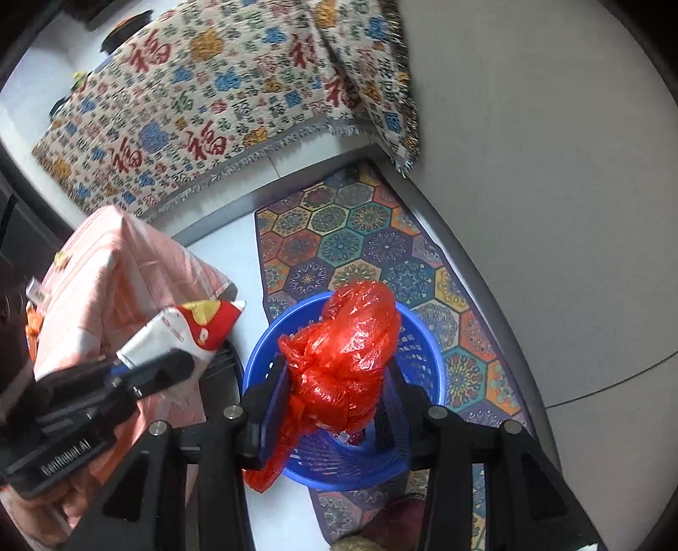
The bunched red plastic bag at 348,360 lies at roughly 10.0 cm from the camera.
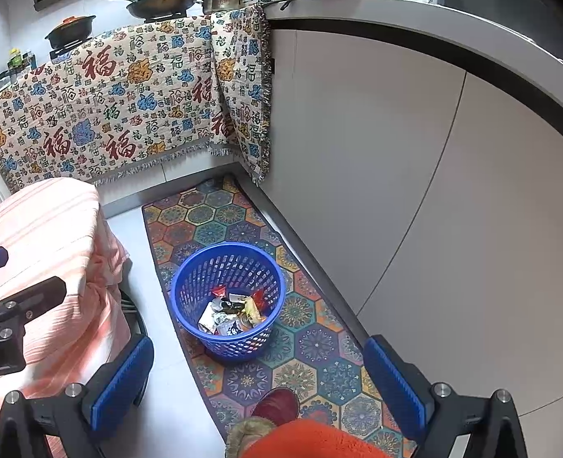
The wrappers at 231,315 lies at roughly 65.4 cm from the camera.
